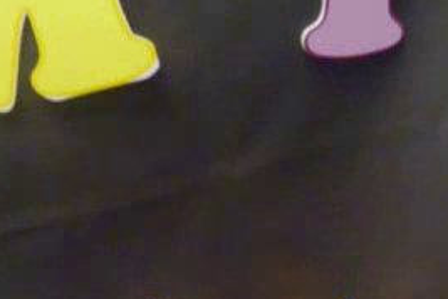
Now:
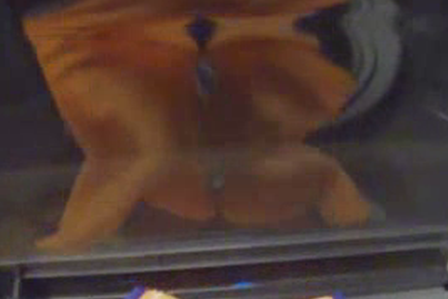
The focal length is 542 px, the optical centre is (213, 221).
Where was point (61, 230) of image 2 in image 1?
out of view
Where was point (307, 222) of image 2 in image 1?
out of view
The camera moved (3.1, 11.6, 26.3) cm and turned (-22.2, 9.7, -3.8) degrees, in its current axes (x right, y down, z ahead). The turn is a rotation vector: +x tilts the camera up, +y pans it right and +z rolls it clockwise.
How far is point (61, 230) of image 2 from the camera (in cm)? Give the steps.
In image 1: out of view, so can't triangulate
Estimated depth ≈ 21.5 cm
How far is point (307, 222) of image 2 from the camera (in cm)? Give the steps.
In image 1: out of view, so can't triangulate
Estimated depth ≈ 21.7 cm
